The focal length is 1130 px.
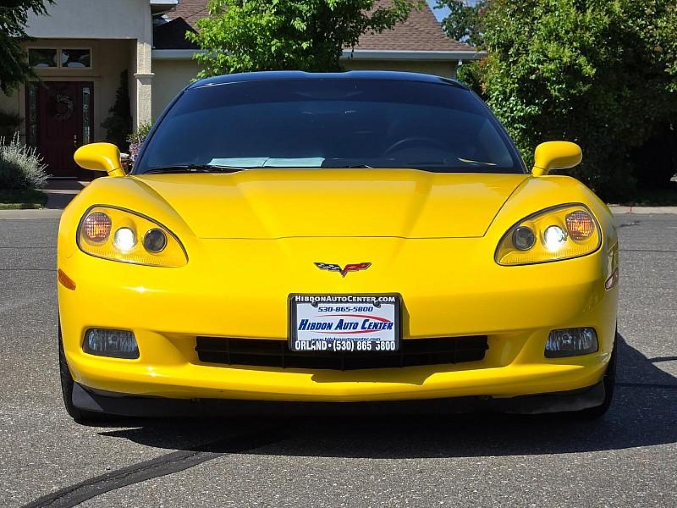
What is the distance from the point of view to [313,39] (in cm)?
2150

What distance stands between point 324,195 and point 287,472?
3.35 feet

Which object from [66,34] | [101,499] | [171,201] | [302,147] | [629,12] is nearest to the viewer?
[101,499]

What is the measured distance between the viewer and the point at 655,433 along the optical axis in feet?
13.5

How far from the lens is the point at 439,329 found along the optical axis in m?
3.60

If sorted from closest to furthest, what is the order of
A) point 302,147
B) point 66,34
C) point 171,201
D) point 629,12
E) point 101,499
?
1. point 101,499
2. point 171,201
3. point 302,147
4. point 629,12
5. point 66,34

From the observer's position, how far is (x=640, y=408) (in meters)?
4.52

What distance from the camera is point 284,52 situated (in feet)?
67.9

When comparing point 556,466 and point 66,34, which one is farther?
point 66,34

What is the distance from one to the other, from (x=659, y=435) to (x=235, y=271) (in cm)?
166

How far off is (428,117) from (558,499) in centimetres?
226

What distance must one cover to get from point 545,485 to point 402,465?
0.47 meters

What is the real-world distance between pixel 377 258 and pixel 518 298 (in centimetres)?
47

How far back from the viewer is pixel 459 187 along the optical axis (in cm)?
423

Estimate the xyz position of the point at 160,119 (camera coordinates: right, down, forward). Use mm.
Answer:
(-830, -628, 5289)

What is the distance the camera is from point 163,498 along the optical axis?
11.0ft

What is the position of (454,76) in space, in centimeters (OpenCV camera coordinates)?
(279, -424, 2717)

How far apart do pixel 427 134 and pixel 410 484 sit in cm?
198

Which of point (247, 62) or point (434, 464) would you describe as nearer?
point (434, 464)

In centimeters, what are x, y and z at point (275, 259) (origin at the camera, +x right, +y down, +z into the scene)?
(-21, 2, 368)

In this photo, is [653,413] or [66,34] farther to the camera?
[66,34]

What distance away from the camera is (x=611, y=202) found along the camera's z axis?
2070 centimetres

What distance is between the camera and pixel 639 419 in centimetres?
433
